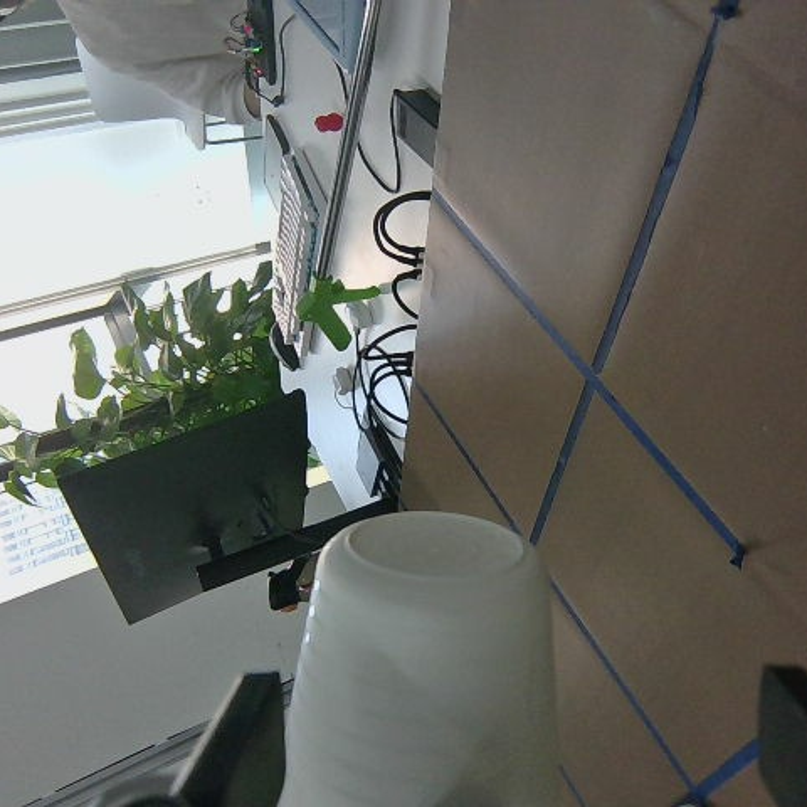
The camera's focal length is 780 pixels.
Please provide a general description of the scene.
The image is turned on its side and shows an indoor workspace viewed from a gripper-mounted camera, with a pale, upside-down cup close to the camera. A brown surface marked with crossing strips of blue tape fills the right side. Beyond it are a white desk with a keyboard and cables, a dark monitor, a leafy plant, bright windows and part of a person.
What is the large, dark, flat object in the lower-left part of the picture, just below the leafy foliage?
It is a computer monitor seen from behind.
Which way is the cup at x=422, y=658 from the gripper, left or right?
left
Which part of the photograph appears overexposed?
The bright window area on the left side of the image appears overexposed.
